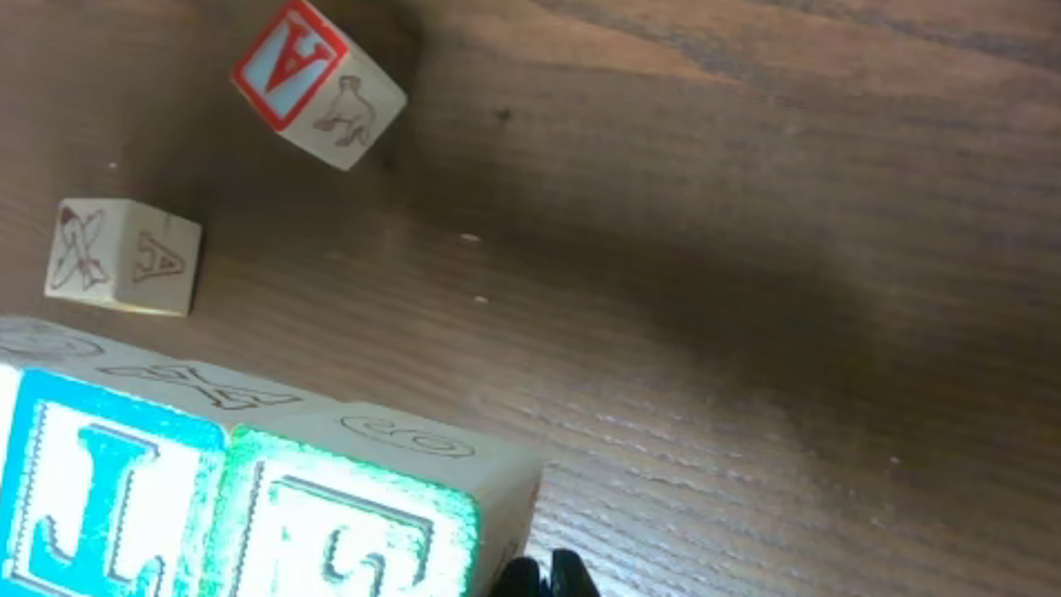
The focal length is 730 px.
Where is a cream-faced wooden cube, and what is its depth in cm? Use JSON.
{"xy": [123, 243], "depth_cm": 20.6}
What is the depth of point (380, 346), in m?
0.204
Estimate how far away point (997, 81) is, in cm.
15.6
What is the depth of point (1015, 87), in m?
0.154
